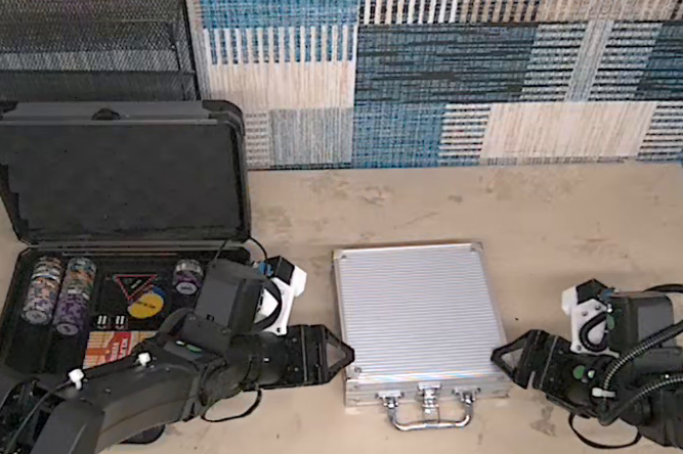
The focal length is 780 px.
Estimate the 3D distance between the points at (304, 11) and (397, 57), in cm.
15.4
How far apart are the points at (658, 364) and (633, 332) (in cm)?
3.8
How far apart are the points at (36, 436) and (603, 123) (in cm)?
101.0
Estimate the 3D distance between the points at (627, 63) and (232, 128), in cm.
60.5
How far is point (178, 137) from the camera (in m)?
0.94
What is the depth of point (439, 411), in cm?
95.4
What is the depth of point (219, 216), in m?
1.05
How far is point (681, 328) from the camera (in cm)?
75.8
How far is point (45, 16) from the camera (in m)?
1.05
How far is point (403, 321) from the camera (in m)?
0.99
